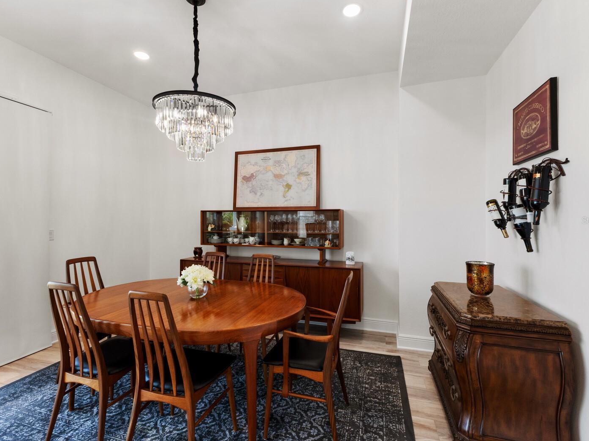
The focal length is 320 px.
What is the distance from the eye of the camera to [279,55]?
3.32 meters

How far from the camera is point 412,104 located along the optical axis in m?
3.28

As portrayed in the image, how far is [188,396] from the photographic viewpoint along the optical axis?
159cm

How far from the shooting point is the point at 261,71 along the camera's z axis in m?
3.68

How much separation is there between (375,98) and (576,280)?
9.16 feet

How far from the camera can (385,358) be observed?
10.0ft

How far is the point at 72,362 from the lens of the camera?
1.82 meters

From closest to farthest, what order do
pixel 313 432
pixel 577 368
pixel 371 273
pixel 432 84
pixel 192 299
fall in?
pixel 577 368 < pixel 313 432 < pixel 192 299 < pixel 432 84 < pixel 371 273

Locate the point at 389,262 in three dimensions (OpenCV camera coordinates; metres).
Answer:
(1.10, 0.49, 3.72)

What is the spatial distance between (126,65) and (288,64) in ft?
5.95

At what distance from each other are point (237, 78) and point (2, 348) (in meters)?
3.70

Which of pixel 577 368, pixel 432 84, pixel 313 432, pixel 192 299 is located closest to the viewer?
pixel 577 368

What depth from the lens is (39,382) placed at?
252 centimetres

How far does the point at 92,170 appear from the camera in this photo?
3.82m

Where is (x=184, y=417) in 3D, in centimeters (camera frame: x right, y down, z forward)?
(-74, 132, 209)

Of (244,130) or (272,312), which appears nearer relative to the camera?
(272,312)

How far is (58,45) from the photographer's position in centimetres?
307

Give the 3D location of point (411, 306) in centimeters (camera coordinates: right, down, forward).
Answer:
(120, 88, 329)

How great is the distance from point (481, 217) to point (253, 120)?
2.94m

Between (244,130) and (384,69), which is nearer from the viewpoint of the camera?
(384,69)

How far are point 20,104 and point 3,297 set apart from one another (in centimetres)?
185

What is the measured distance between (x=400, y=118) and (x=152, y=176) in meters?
3.56
